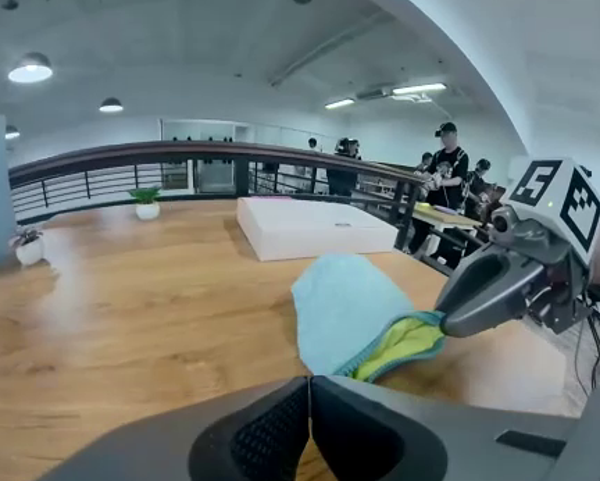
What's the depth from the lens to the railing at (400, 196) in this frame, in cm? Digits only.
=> 162.6
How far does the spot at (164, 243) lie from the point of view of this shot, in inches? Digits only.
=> 14.7
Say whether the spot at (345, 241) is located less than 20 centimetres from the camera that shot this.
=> Nope
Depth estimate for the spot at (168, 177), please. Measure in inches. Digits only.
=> 224.6
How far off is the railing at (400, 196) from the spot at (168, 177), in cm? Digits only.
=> 642.1
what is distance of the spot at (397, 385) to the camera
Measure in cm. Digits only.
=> 14.7
